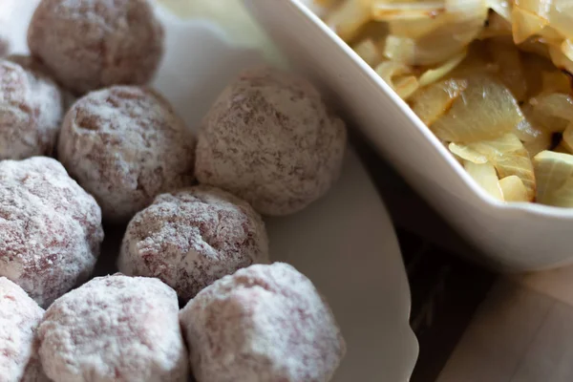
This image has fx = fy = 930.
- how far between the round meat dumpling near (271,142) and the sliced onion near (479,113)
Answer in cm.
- 5cm.
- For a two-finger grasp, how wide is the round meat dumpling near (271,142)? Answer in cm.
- 4cm.
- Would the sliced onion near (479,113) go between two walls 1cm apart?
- Nope.
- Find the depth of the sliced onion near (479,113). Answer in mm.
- 238mm.
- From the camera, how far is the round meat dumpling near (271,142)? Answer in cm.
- 24cm.
